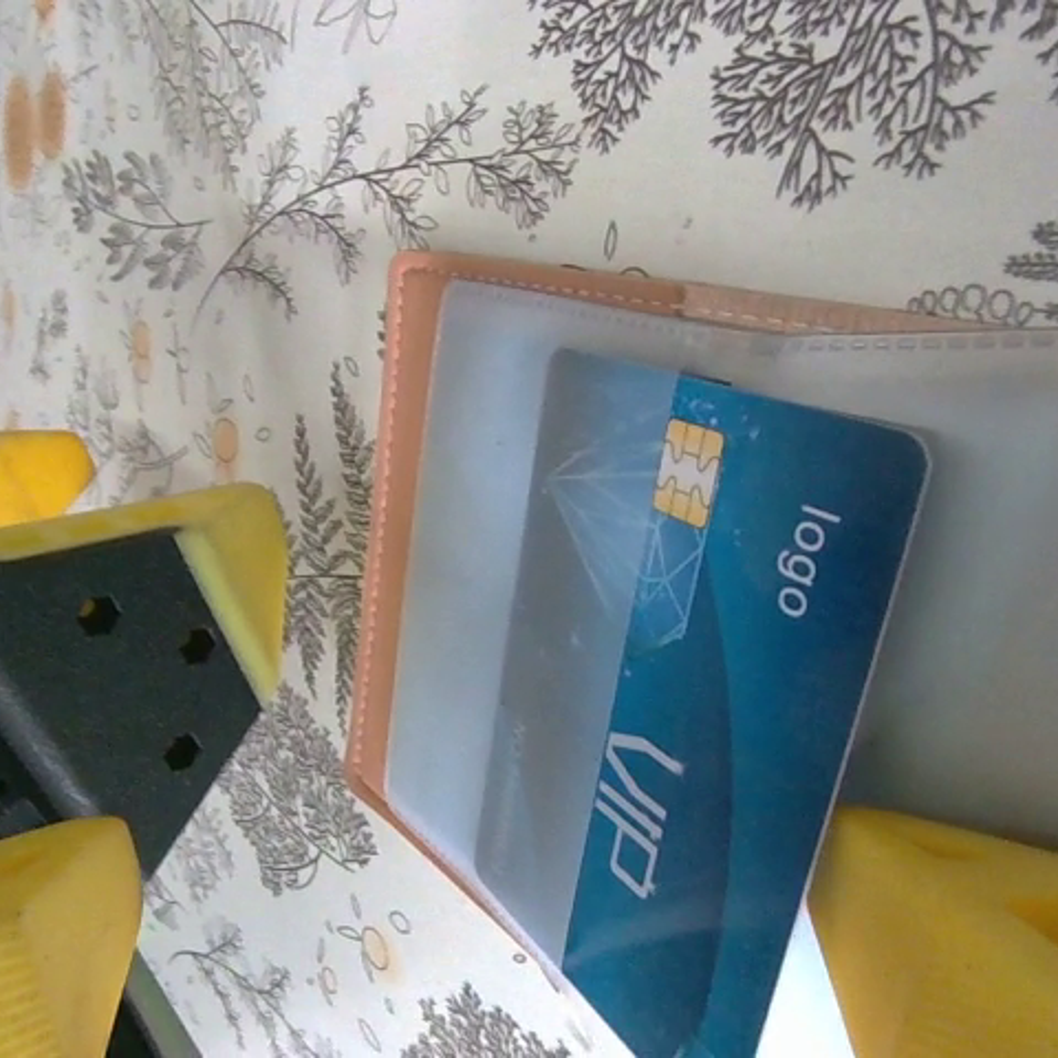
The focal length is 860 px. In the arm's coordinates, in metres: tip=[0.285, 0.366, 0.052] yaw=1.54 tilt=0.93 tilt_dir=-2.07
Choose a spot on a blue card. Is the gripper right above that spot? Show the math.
Blue card: at (724, 706)
Going straight down, the gripper lands at: (616, 800)
Error right in the image ≈ 0.016 m
Error up in the image ≈ 0.015 m
Image right, in the arm's axes = (cos(yaw), sin(yaw)) = (cos(1.54), sin(1.54)) = (0.031, 1.000)
Image up, in the arm's axes = (-sin(yaw), cos(yaw)) = (-1.000, 0.031)
Move = error right × image right + error up × image up = 0.016 × (0.031, 1.000) + 0.015 × (-1.000, 0.031) = (-0.015, 0.016) m
Target = tip + move = (0.285, 0.366) + (-0.015, 0.016) = (0.270, 0.382) m
Length of the move = √((-0.015)² + 0.016²) = 0.022 m
Lined up (within 0.02 m)? 0.022 ≥ 0.02, so no
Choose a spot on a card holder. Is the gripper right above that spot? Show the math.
Card holder: at (393, 552)
Going straight down, the gripper lands at: (616, 800)
Error right in the image ≈ -0.058 m
Error up in the image ≈ 0.027 m
Image right, in the arm's axes = (cos(yaw), sin(yaw)) = (cos(1.54), sin(1.54)) = (0.031, 1.000)
Image up, in the arm's axes = (-sin(yaw), cos(yaw)) = (-1.000, 0.031)
Move = error right × image right + error up × image up = -0.058 × (0.031, 1.000) + 0.027 × (-1.000, 0.031) = (-0.029, -0.057) m
Target = tip + move = (0.285, 0.366) + (-0.029, -0.057) = (0.256, 0.309) m
Length of the move = √((-0.029)² + (-0.057)²) = 0.064 m
Lined up (within 0.02 m)? 0.064 ≥ 0.02, so no
